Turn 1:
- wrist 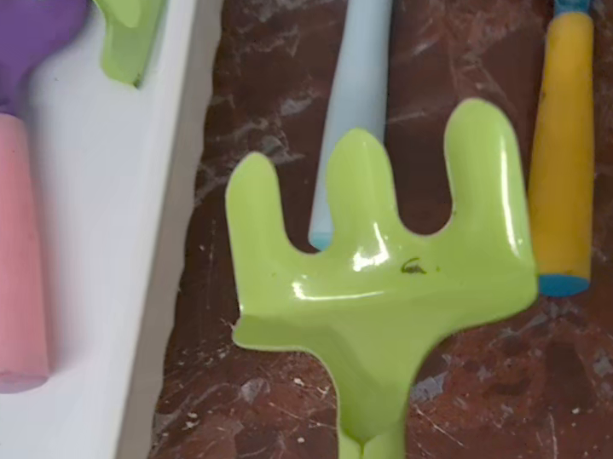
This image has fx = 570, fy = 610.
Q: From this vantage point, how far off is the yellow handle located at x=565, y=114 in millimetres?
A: 219 mm
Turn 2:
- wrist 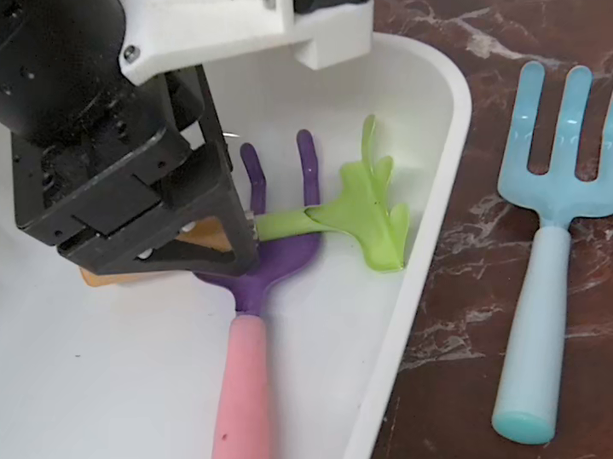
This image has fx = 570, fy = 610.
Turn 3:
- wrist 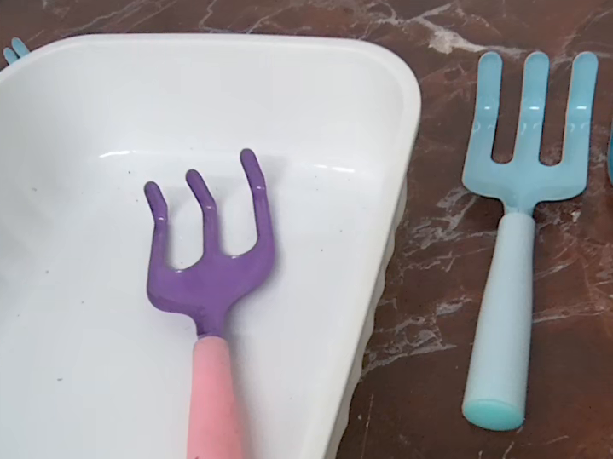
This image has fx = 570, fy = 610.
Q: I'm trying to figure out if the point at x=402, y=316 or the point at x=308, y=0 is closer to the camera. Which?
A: the point at x=402, y=316
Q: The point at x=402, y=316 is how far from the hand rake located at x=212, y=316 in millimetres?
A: 96 mm
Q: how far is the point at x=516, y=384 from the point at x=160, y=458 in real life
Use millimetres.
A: 163 mm
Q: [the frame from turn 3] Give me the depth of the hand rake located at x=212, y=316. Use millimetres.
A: 292 mm
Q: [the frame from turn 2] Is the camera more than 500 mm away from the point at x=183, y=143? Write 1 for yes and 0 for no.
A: 0
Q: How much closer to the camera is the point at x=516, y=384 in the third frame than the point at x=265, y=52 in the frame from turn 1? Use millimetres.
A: 43 mm
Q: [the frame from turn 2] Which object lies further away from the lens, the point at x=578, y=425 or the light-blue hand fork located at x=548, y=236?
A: the light-blue hand fork located at x=548, y=236
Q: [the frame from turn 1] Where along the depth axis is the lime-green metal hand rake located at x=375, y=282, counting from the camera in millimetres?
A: 131 mm
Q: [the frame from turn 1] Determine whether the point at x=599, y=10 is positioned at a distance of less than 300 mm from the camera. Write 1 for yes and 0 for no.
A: 1
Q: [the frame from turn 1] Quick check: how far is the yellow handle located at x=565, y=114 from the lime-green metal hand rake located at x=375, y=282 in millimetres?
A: 131 mm
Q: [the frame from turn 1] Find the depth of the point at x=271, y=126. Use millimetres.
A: 257 mm
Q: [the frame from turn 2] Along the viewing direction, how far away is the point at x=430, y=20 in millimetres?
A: 430 mm
